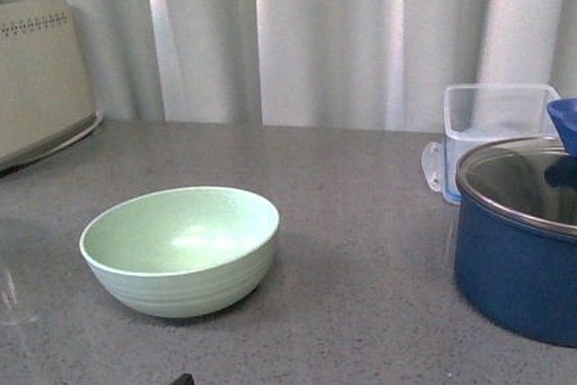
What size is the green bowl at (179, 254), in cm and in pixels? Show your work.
Actual size: about 12.5 cm
Edge pixels: (81, 252), (274, 252)
Size in pixels = 274 - 81 = 193 px
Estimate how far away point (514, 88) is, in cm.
70.5
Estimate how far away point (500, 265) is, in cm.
35.2
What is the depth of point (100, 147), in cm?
71.8
